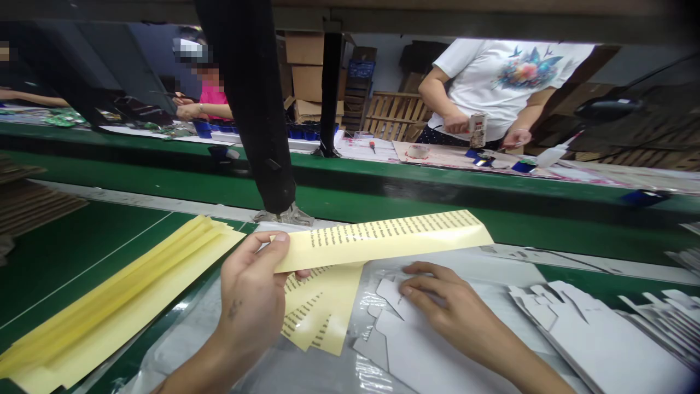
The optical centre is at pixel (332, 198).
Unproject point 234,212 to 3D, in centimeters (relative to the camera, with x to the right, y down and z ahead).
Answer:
(-21.6, 4.2, 38.0)

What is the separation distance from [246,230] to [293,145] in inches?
19.61

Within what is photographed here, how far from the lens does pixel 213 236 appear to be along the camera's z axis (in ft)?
0.983

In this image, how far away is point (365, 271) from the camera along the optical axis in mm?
274

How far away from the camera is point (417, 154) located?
27.17 inches

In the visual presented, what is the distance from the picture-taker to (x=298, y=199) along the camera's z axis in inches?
17.11

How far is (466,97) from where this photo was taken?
69.9 centimetres

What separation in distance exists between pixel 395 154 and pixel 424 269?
61.0 cm

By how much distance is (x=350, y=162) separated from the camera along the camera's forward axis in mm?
646

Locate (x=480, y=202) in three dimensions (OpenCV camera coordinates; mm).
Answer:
(405, 15, 467)

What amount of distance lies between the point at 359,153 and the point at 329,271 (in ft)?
1.978

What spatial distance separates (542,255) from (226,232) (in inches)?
23.65

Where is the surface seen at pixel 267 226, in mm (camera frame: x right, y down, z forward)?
(-125, 74, 337)

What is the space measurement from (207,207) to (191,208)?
0.092 feet

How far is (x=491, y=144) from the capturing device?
32.49 inches

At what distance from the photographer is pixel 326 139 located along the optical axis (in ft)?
1.978

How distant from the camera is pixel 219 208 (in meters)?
0.393

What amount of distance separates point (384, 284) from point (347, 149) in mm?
657
